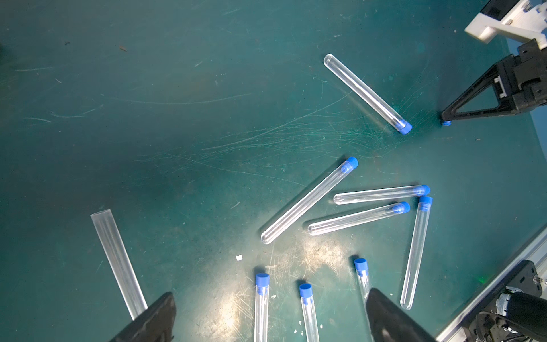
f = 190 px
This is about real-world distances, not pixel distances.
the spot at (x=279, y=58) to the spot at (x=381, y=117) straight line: 17 cm
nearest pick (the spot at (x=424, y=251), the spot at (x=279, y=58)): The spot at (x=279, y=58)
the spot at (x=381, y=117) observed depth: 28 cm
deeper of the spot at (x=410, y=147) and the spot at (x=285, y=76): The spot at (x=410, y=147)
